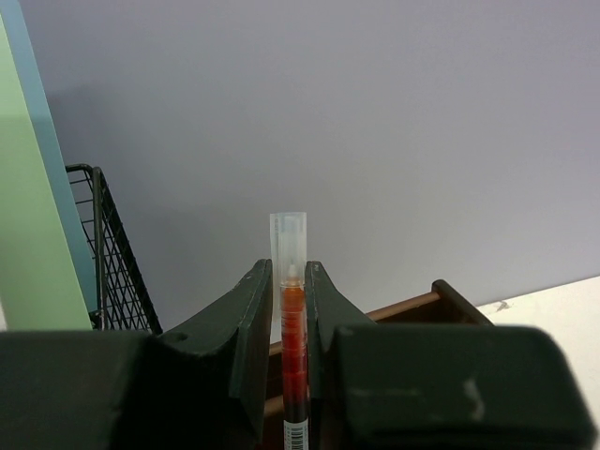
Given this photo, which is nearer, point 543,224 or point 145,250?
point 145,250

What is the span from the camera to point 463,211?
0.34 meters

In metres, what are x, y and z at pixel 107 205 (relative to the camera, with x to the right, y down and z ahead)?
(-0.110, -0.013, 0.204)

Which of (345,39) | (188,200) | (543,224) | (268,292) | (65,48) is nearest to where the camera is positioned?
(268,292)

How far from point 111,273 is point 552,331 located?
39.9cm

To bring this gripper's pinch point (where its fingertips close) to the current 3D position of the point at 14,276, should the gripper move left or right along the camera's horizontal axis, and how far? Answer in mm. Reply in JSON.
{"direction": "left", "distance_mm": 95}

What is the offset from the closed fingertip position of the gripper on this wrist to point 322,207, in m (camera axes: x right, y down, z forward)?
(0.023, -0.035, 0.161)

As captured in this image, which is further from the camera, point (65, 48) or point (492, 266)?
point (492, 266)

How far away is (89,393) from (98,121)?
0.26 m

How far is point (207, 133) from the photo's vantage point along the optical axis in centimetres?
26.4

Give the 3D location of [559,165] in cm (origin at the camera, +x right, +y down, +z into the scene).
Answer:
(24.5, -6.1, 34.5)

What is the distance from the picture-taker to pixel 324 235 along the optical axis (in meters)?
0.32

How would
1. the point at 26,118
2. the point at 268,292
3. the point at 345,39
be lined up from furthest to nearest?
the point at 345,39 → the point at 26,118 → the point at 268,292

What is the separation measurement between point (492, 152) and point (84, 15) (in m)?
0.32

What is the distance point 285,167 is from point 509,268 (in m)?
0.27

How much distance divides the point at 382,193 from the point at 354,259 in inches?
2.63

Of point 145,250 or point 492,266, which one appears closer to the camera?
point 145,250

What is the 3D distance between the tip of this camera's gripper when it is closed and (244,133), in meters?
0.15

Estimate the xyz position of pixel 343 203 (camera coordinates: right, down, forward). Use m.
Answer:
(0.035, -0.022, 0.313)

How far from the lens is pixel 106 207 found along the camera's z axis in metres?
0.20

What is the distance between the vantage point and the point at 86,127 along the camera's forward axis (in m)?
0.24

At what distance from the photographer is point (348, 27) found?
0.828ft

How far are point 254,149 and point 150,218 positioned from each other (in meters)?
0.10

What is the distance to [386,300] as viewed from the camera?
37.2 cm

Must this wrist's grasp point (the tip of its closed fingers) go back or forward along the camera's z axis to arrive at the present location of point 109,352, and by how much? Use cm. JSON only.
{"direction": "back", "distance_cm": 11.6}

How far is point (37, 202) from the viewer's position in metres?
0.14

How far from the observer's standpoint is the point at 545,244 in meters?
0.39
